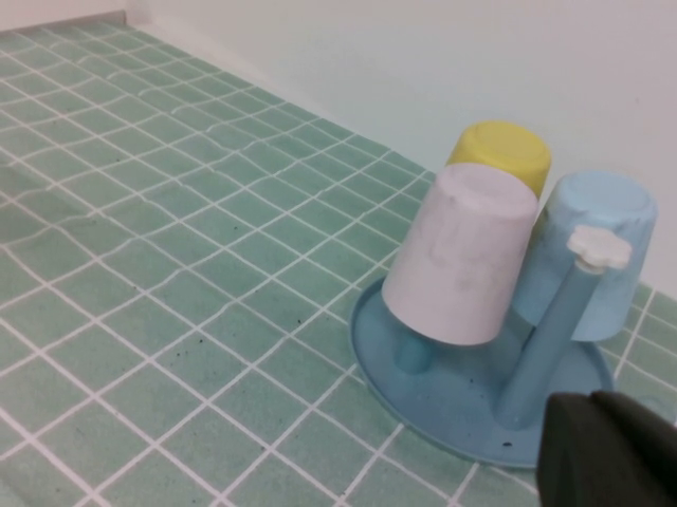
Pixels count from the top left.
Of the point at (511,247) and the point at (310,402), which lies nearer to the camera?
the point at (511,247)

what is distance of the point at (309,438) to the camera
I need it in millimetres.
about 362mm

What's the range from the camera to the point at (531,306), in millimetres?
about 367mm

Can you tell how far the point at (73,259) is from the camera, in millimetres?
about 451mm

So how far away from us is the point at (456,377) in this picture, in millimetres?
about 408mm

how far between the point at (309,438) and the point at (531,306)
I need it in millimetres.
about 147mm

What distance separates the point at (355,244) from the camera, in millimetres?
about 532mm

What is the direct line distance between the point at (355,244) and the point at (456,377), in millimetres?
about 163mm

